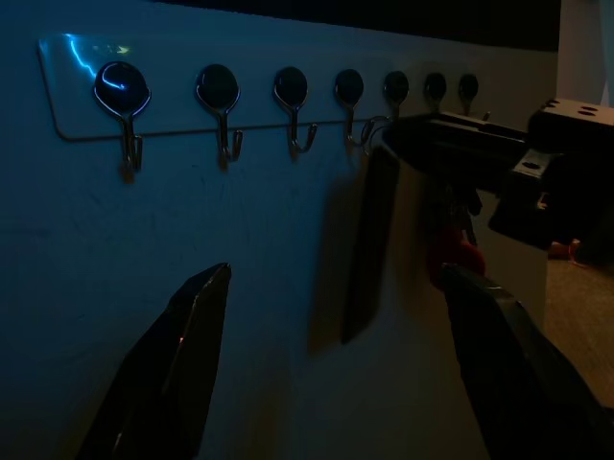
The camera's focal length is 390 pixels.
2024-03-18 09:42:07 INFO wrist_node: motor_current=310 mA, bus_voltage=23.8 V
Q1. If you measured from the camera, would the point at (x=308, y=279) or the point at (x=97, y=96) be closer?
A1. the point at (x=97, y=96)

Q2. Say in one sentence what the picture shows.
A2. A dark gripper faces a row of hooks on a dimly lit wall-like surface, with a long dark item and a red object hanging there.

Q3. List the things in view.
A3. Hooks, mounting strip, long dark hanging item, red object, dark mechanical device, gripper fingers

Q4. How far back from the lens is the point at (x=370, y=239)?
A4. 23.5cm

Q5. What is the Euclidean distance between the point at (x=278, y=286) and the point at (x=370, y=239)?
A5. 6.6cm

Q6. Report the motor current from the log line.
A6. 310 mA

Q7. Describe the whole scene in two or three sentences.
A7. A dimly lit, pale surface holds a strip with a row of seven metal hooks, with bluish light on the left and a warmer tone on the right. A long dark item hangs from one of the hooks, and a red object hangs further right beside a dark mechanical device. Two dark gripper fingers reach in from the bottom of the view.

